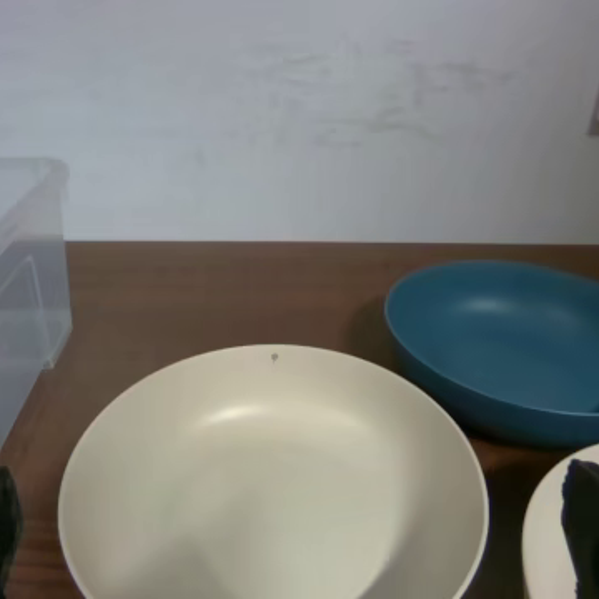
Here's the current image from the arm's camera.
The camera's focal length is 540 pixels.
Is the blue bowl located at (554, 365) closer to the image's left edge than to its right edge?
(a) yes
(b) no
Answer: (b)
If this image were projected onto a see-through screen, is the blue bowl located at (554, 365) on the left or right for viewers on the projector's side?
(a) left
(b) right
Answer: (b)
